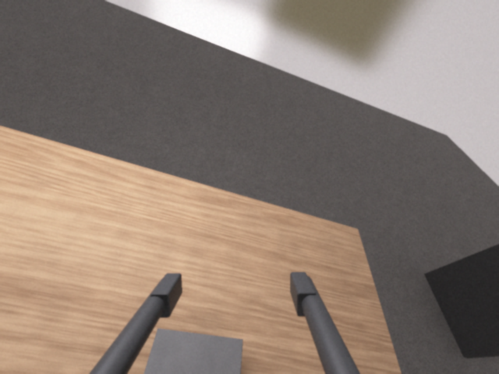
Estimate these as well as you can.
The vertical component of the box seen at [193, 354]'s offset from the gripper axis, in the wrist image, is 136 mm down.
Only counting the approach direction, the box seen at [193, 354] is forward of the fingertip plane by 87 mm.
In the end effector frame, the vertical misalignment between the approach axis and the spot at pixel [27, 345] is 130 mm down.
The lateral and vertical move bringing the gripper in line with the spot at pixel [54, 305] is 236 mm left and 105 mm down.
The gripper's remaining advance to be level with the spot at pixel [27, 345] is 90 mm.
